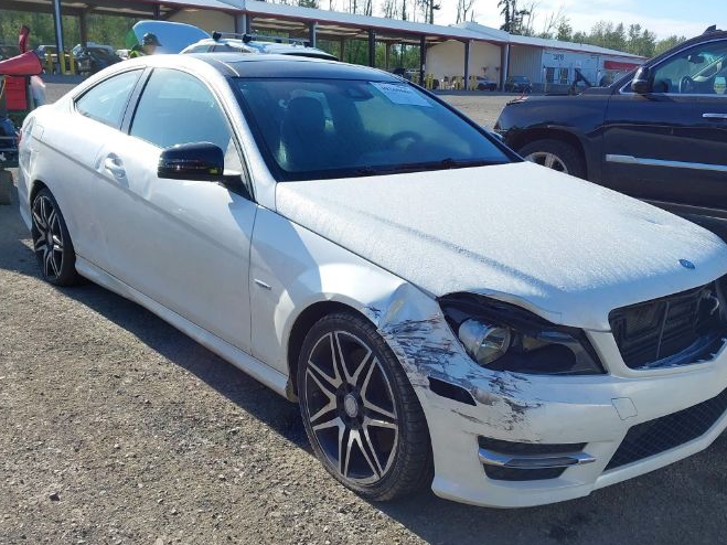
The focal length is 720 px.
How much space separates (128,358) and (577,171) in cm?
494

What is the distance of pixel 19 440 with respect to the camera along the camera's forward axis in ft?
10.3

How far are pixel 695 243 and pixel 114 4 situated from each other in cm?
4039

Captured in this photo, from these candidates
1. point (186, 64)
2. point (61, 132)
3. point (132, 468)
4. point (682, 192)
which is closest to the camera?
point (132, 468)

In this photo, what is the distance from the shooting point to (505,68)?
52.7 meters

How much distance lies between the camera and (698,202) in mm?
6443

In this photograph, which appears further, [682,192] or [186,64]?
[682,192]

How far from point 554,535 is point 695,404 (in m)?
0.68

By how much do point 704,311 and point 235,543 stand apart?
6.30 feet

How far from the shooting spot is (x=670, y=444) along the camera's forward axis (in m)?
2.53

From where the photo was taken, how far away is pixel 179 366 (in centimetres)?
385

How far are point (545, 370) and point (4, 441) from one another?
229 cm

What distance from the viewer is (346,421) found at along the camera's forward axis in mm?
2747

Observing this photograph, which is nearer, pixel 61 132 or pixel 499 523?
pixel 499 523

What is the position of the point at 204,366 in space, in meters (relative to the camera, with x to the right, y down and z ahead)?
(-0.83, 0.50, 3.85)

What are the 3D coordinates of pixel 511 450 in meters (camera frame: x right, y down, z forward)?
(0.48, 0.57, 2.31)

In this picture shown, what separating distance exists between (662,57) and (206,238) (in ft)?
17.0

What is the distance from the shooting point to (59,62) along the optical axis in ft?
109

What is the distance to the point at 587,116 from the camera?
704cm

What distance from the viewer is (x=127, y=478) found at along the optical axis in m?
2.87

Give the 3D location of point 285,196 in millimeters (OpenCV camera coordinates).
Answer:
(-320, -311, 2995)

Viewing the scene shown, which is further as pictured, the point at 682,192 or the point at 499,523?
the point at 682,192

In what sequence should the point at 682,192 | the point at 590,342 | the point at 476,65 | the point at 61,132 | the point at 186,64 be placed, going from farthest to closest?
the point at 476,65 → the point at 682,192 → the point at 61,132 → the point at 186,64 → the point at 590,342
